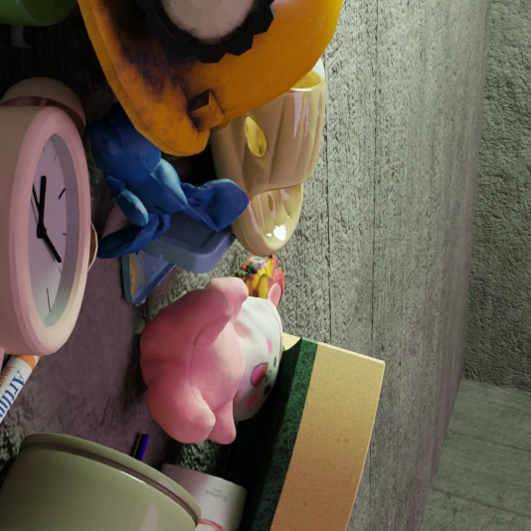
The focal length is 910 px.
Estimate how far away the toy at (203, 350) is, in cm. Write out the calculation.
Endpoints: (218, 277), (218, 444)
Real size ~ 14.7 cm
Size in the image = 444 - 277 = 167 px
Depth = focal length * real size / size in the image = 910 * 14.7 / 167 = 80.1 cm
